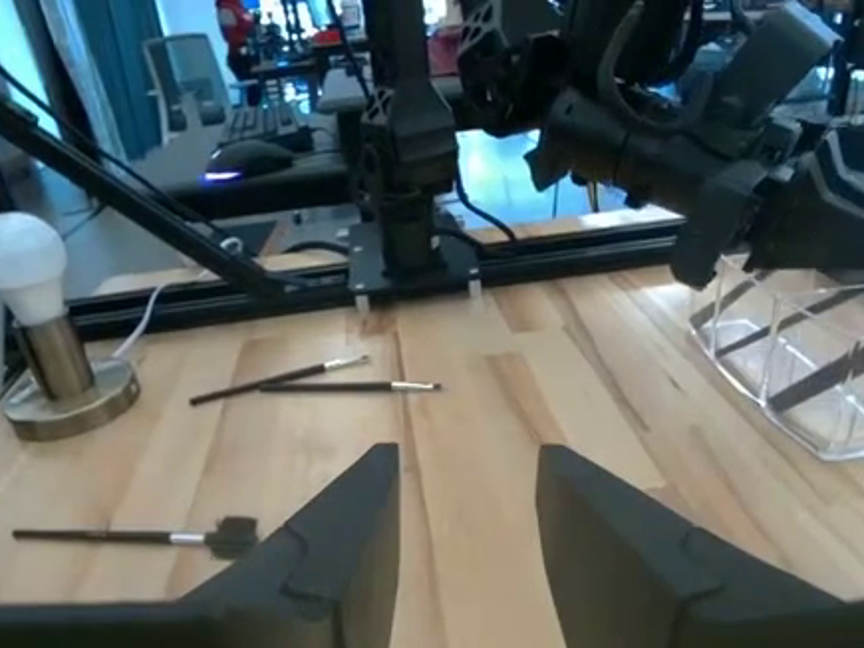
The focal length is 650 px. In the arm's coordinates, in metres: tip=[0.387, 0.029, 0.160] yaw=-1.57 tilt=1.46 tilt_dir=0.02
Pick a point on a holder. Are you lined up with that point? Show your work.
Holder: at (805, 340)
Where the gripper would land if lowered straight down: below the picture
Error right in the picture: about 0.228 m
Error up in the picture: about 0.289 m
Picture right, in the arm's axes = (cos(yaw), sin(yaw)) = (cos(-1.57), sin(-1.57)) = (0.001, -1.000)
Picture up, in the arm's axes = (-sin(yaw), cos(yaw)) = (1.000, 0.001)
Move = error right * picture right + error up * picture up = 0.228 * (0.001, -1.000) + 0.289 * (1.000, 0.001) = (0.289, -0.228) m
Goal = tip + move = (0.387, 0.029) + (0.289, -0.228) = (0.676, -0.199) m
Distance to move = sqrt(0.289^2 + (-0.228)^2) = 0.368 m
Lined up (within 0.02 m)? 0.368 >= 0.02, so no
